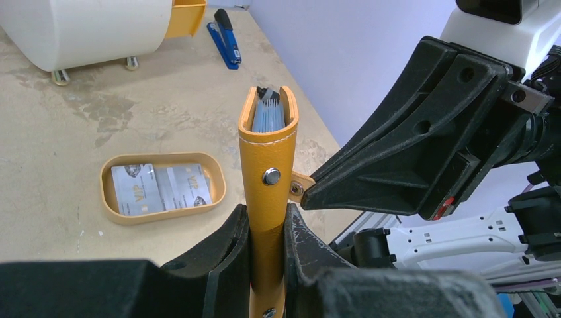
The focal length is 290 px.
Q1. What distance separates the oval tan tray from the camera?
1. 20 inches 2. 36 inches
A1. 1. 20 inches

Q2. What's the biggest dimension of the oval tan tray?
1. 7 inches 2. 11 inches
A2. 1. 7 inches

